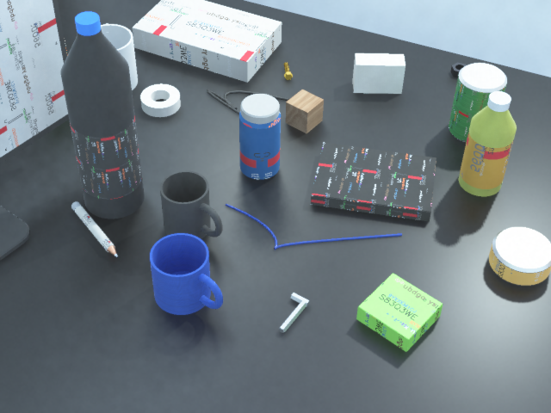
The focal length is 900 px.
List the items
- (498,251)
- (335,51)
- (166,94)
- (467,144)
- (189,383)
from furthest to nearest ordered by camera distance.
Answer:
(335,51), (166,94), (467,144), (498,251), (189,383)

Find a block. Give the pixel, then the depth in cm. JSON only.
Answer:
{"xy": [304, 111], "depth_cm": 142.3}

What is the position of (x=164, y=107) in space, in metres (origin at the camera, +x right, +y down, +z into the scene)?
(-0.181, -0.160, 1.462)

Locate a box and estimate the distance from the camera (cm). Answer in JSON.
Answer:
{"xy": [378, 73], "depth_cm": 149.8}

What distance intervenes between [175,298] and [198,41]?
56.1cm

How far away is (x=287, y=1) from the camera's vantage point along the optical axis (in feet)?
6.354

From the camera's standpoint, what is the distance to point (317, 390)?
43.48 inches

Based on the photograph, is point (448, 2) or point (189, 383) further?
point (448, 2)

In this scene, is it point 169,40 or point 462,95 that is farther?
point 169,40

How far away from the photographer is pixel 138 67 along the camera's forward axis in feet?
5.148

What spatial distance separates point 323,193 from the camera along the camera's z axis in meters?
1.324

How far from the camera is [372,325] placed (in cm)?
116.6

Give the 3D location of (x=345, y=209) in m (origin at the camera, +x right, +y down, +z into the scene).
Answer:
(0.103, 0.004, 1.328)

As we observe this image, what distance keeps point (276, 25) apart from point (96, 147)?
511 millimetres

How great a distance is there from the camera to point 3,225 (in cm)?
128.0

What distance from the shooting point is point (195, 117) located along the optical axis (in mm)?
1475

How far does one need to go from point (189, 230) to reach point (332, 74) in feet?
1.504

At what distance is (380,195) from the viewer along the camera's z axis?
1322mm

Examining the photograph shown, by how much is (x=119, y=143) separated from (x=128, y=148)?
23 millimetres
